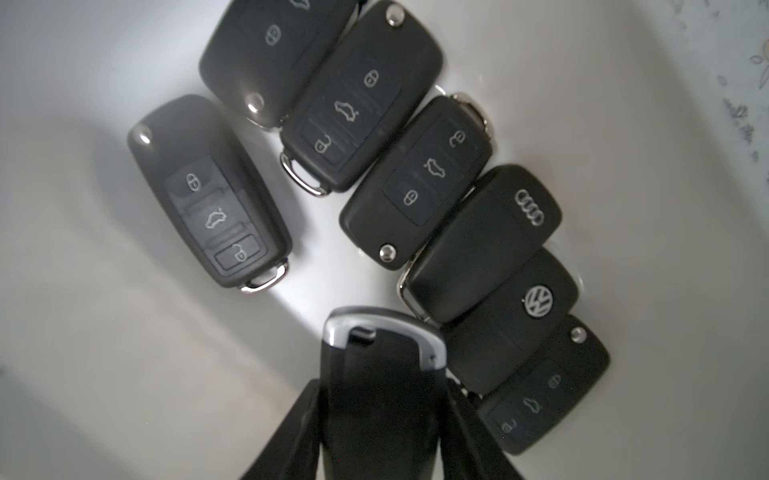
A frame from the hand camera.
Is it accurate to tell a viewer of this photo that the VW badge at (538, 301) sits on the right side of the car key at (383, 353)?
=> yes
The VW badge at (538, 301) would fall on which page of a book spread, right or left, if the image is printed as-is?
=> right
